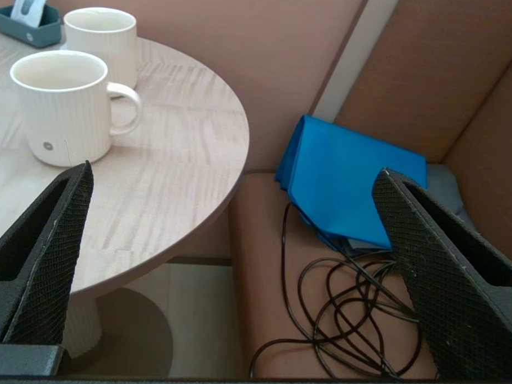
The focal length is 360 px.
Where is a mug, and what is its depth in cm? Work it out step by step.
Location: (66, 75)
Edges: (65, 50), (95, 160)
Size in the image = sqrt((95 - 65)^2 + (160 - 50)^2) = 114 px
True size ≈ 12.0 cm
Distance from the camera = focal length * true size / size in the image = 360 * 12.0 / 114 = 37.9 cm
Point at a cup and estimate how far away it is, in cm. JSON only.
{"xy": [90, 34], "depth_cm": 44.1}
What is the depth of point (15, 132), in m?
0.429
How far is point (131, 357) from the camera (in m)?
0.894
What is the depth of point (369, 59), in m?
0.699
